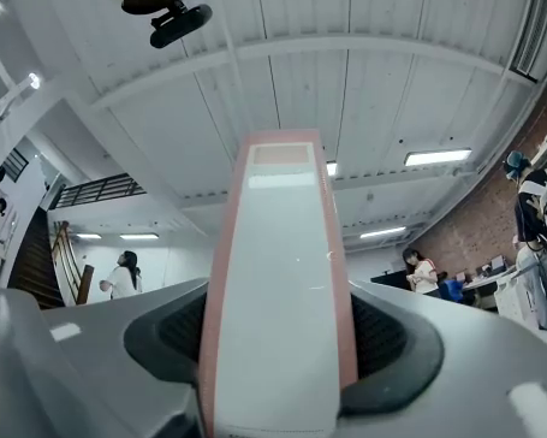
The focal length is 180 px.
Operator: Report the depth difference of the spot at (153, 268) with respect to the spot at (257, 255).
Robot: 4.03 m.
Operator: Tell me the distance from the viewpoint to the spot at (397, 128).
Robot: 1.89 m.
Operator: what depth is the spot at (296, 344) at
Robot: 0.08 m.
Operator: Calculate the distance from the spot at (162, 282) to the spot at (153, 268).
Robot: 0.48 m.
Operator: Camera distance of the spot at (162, 173)?
Robot: 2.58 m.
Operator: What is the depth value of the spot at (162, 282)?
Robot: 3.95 m.
Operator: What's the depth to the spot at (440, 146)?
Robot: 2.11 m.
Operator: In the actual world, the spot at (257, 255) is how far from the spot at (296, 344)?
Robot: 0.05 m.
